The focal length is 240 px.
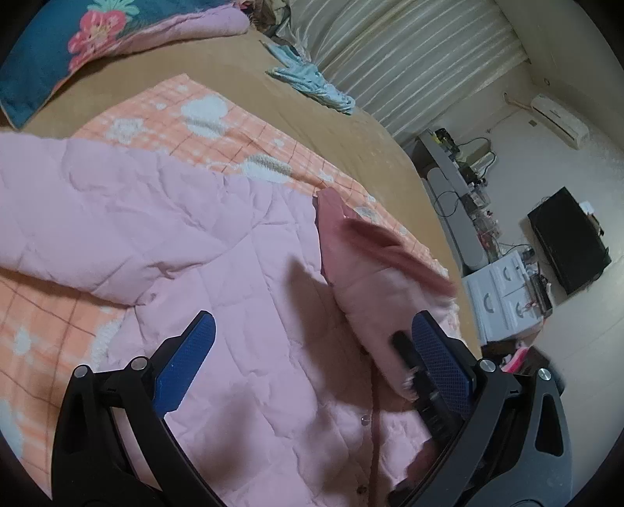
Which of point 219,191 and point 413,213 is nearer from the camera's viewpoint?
point 219,191

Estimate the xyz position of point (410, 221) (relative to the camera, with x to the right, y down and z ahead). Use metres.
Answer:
(0.334, -0.092, 0.762)

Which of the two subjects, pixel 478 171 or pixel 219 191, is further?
pixel 478 171

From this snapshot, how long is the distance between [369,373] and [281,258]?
0.195 m

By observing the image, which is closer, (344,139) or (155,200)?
(155,200)

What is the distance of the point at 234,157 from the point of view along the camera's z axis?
0.347m

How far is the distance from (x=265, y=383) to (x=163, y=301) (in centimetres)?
11.4

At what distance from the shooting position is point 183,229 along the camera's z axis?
0.208 meters

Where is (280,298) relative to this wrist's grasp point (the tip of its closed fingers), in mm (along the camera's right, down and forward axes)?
(-33, 19, 126)

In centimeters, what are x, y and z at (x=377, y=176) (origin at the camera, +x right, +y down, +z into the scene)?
(22.2, -24.1, 76.3)

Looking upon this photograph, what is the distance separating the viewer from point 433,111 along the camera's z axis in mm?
2141

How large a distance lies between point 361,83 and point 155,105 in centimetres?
241.3

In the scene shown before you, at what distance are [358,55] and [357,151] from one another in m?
1.896

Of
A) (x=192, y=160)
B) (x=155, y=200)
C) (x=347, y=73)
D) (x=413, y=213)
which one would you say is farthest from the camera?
(x=347, y=73)

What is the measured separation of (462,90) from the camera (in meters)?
1.853

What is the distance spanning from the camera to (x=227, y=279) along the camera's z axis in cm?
21.9

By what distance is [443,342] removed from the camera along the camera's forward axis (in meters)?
0.079

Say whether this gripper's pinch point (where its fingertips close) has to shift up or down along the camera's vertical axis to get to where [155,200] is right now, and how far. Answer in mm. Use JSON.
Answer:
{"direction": "up", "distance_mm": 82}

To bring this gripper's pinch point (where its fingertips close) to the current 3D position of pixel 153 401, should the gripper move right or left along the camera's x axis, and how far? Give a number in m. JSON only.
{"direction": "left", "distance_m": 0.048}

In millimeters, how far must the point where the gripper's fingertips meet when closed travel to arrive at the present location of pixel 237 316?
107

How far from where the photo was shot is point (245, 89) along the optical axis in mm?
499

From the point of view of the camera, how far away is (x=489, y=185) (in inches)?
74.05

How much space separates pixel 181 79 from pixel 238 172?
10.95 inches

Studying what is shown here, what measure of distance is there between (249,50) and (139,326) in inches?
40.72

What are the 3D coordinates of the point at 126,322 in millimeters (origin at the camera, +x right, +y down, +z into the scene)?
(-148, 59, 144)

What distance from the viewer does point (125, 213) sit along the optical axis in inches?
6.70

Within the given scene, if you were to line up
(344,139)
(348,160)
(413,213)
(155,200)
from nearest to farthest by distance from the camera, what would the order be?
(155,200) → (348,160) → (344,139) → (413,213)
